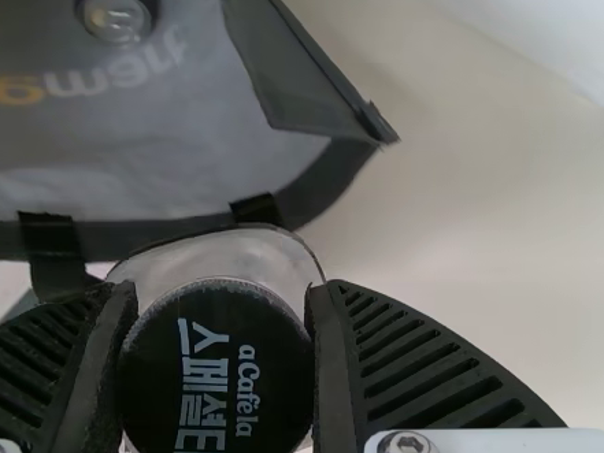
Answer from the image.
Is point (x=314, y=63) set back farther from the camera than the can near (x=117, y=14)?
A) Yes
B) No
B

